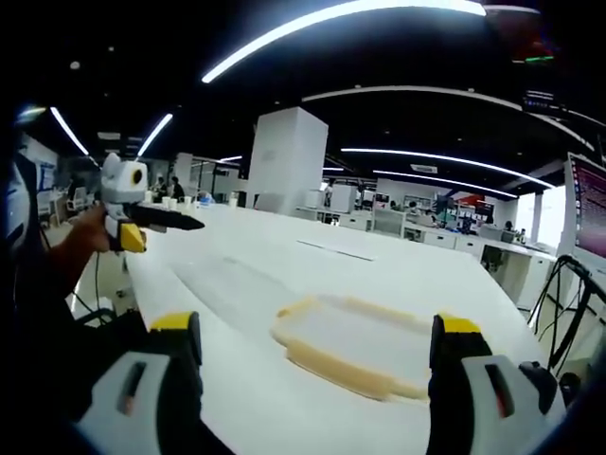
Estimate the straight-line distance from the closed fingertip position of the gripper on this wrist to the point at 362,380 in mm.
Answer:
93

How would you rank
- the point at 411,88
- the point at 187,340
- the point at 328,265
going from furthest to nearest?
the point at 411,88 > the point at 328,265 > the point at 187,340

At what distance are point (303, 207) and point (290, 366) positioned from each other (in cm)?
319.4

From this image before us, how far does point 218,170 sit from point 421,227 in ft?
16.623

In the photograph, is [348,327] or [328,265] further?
[328,265]

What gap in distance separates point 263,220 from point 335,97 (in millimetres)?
2850

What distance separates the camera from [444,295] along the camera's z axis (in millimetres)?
353

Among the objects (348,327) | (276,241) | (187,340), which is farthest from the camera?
(276,241)

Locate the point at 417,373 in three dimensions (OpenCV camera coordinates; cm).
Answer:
(11.0, 15.3, 15.0)

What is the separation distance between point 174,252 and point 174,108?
4.531m

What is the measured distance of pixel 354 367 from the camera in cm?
15.7

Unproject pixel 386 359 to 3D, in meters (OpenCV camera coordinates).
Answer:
(0.082, 0.145, 0.178)

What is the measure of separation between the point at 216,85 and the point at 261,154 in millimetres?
1646

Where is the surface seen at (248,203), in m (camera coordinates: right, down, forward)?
(-1.270, -0.525, 3.752)

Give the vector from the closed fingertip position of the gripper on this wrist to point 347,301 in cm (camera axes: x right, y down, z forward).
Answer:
(4.5, 6.1, 17.9)

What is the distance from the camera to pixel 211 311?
0.764 ft

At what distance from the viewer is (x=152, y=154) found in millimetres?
4211

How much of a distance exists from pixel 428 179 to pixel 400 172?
905 millimetres

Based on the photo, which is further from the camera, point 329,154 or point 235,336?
point 329,154

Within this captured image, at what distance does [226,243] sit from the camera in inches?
22.76

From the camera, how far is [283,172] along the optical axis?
129.29 inches

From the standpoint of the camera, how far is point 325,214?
3.282 m

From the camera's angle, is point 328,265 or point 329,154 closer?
point 328,265

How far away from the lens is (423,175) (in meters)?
5.129

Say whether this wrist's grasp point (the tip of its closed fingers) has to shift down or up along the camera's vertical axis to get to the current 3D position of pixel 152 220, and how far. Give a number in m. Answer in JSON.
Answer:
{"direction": "up", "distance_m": 0.071}

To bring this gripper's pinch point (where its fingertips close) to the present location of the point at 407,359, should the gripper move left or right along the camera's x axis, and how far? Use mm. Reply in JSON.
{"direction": "right", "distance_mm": 97}

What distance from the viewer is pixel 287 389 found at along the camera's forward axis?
0.135 m
